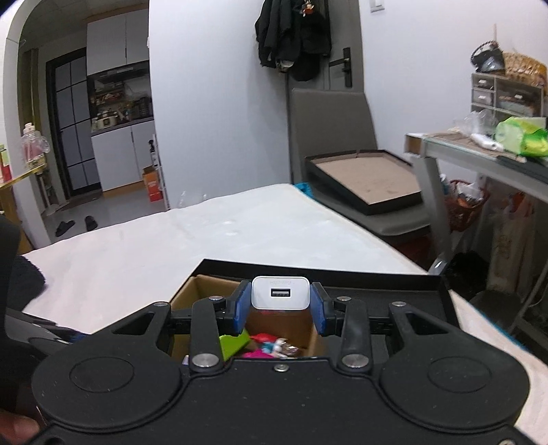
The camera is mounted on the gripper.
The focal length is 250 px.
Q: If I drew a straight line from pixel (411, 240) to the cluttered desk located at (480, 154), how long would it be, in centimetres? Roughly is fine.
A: 42 centimeters or so.
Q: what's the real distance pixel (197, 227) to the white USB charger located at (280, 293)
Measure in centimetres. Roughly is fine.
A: approx 54 centimeters
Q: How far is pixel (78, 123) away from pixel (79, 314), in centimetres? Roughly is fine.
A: approx 316 centimeters
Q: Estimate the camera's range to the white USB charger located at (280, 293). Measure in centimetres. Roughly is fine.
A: Depth: 13 centimeters.
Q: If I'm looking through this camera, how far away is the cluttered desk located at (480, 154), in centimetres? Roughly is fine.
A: Looks like 29 centimeters.
